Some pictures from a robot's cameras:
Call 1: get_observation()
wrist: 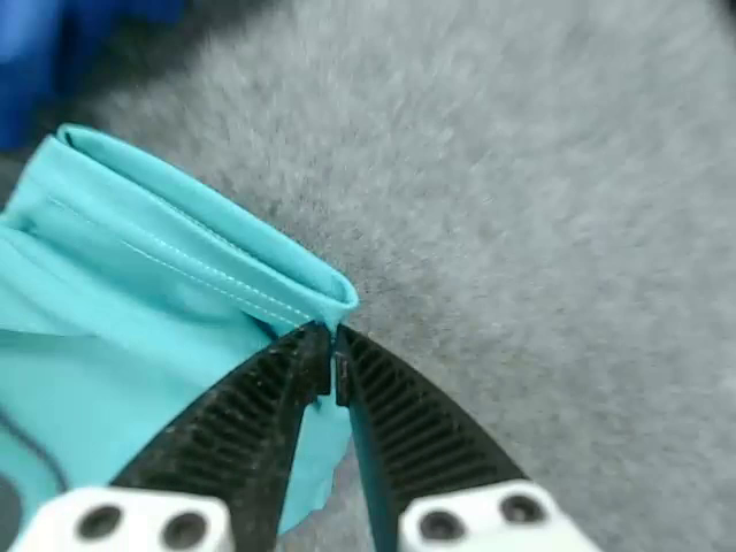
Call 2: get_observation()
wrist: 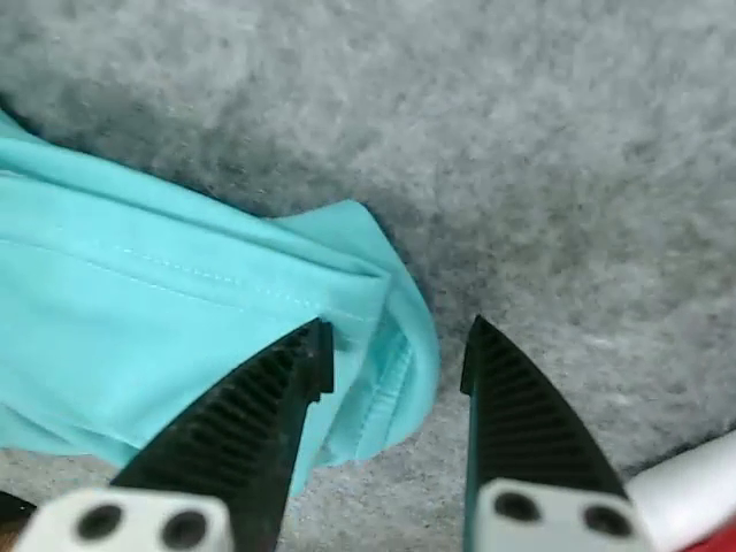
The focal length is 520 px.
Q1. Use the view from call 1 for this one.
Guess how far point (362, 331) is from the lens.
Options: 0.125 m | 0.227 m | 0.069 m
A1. 0.227 m

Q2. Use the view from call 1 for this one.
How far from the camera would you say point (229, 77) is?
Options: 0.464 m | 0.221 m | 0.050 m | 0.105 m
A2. 0.221 m

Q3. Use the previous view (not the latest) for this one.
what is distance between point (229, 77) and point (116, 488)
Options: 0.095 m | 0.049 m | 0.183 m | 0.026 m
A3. 0.183 m

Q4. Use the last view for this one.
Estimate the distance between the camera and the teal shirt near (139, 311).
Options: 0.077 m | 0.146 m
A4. 0.146 m

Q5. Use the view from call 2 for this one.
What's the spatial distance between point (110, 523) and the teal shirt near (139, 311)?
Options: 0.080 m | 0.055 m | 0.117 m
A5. 0.080 m

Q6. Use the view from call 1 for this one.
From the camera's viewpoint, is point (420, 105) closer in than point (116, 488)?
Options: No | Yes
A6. No

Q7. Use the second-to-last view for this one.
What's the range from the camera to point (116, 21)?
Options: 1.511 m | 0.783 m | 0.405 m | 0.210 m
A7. 0.210 m

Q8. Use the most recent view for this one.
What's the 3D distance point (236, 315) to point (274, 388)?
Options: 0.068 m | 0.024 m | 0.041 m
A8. 0.041 m

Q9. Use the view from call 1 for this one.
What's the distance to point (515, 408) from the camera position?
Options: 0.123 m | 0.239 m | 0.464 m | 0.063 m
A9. 0.239 m

